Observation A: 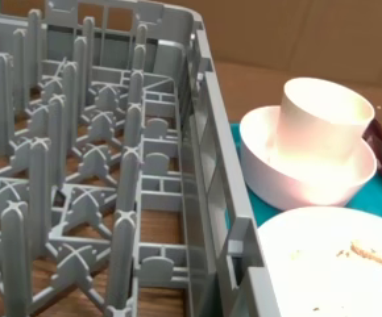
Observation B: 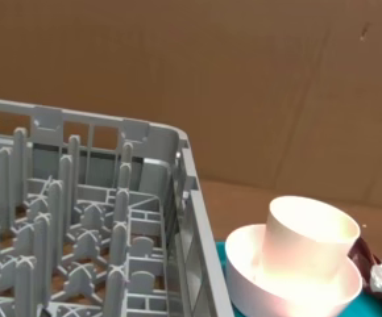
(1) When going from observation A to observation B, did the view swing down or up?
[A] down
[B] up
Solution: B
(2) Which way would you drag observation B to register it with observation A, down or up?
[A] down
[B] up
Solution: B
